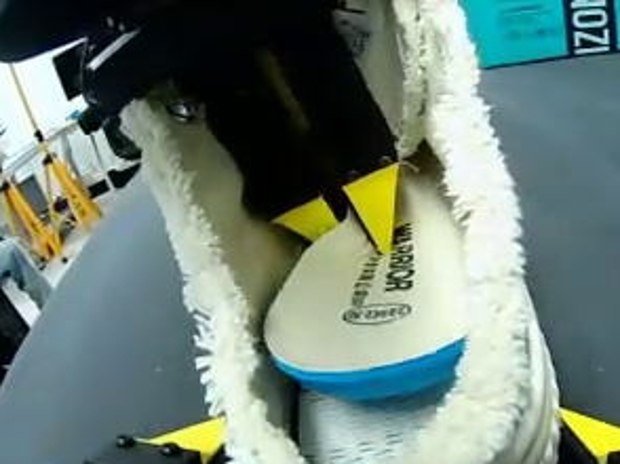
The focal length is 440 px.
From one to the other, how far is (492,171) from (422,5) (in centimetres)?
5.2

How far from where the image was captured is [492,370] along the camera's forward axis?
0.201ft

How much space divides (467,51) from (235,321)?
8.5cm

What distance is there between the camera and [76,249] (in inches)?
109.75

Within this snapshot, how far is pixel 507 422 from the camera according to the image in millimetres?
56

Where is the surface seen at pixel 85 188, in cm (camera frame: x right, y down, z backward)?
(-195.1, -37.7, -346.2)

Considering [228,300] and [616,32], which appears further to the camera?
[616,32]

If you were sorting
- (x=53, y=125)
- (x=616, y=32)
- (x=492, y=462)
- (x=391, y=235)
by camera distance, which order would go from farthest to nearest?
(x=53, y=125) → (x=616, y=32) → (x=391, y=235) → (x=492, y=462)

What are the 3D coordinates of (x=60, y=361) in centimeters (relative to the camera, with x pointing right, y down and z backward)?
(-13.4, 6.4, -19.9)

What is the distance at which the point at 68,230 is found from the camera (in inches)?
124.42

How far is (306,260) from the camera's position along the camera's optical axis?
13.7cm

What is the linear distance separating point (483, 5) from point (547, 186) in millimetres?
252

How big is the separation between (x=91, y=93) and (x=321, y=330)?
97mm

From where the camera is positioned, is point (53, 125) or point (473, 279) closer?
point (473, 279)

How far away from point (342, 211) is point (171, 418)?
0.311ft

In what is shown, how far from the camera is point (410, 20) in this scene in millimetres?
108

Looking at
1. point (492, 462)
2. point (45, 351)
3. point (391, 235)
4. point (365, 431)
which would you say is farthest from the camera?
point (45, 351)

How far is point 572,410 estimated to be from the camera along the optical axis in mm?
94

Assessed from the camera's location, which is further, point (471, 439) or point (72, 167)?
point (72, 167)

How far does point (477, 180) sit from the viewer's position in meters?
0.088

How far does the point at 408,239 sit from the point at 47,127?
3820mm

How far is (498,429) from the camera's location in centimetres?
5.6

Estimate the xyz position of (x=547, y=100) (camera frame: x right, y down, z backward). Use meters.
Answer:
(0.166, -0.098, -0.276)
